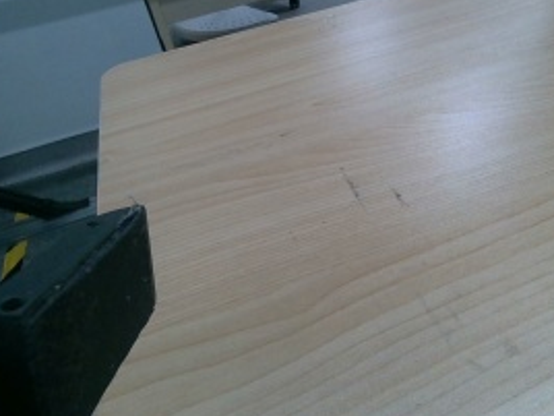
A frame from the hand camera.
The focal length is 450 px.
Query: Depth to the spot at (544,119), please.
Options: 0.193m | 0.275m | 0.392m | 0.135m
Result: 0.275m
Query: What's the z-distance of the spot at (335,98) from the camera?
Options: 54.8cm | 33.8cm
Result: 33.8cm
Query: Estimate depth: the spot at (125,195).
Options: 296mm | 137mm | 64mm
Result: 296mm
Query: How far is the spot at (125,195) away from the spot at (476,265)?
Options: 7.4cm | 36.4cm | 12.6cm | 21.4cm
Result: 21.4cm
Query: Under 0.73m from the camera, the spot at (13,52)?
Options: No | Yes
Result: No
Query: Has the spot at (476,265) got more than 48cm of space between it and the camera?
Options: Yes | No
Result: No
